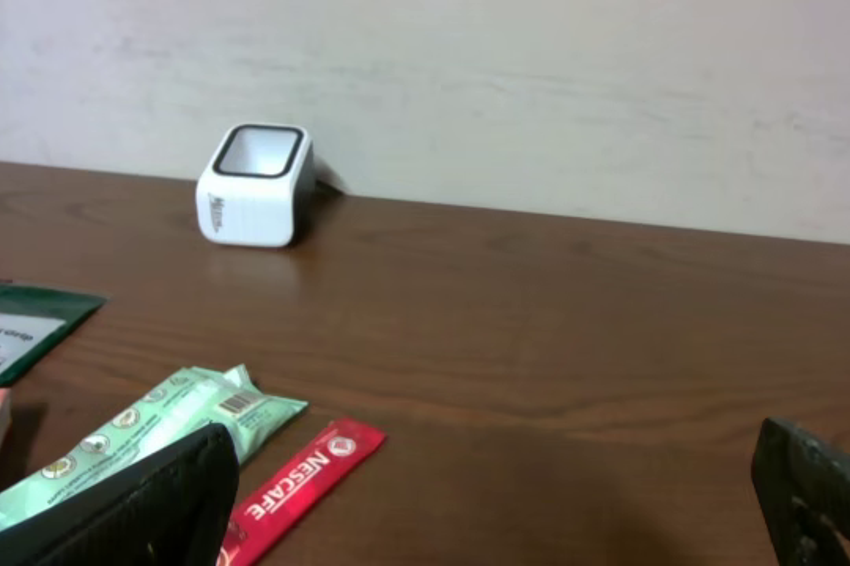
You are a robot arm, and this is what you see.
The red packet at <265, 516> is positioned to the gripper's left.
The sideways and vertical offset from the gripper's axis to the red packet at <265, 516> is 0.108 metres left and 0.135 metres down.
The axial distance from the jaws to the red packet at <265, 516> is 0.104 metres.
